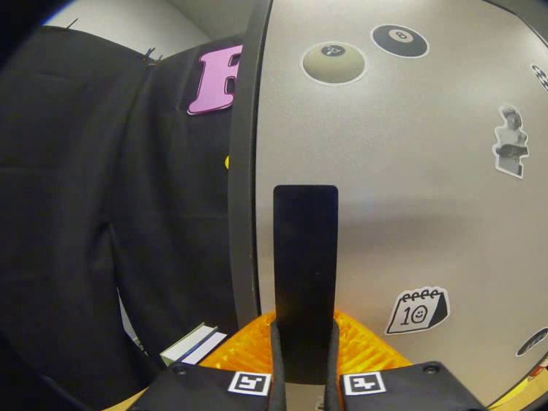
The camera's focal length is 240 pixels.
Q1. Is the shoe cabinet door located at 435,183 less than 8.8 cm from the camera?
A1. No

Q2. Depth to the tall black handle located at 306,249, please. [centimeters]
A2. The tall black handle located at 306,249 sits about 11.2 cm away.

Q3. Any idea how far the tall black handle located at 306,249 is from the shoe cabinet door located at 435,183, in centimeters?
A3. They're about 10.0 cm apart.

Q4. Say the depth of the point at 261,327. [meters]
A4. The point at 261,327 sits about 0.109 m away.

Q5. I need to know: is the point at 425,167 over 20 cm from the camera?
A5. No

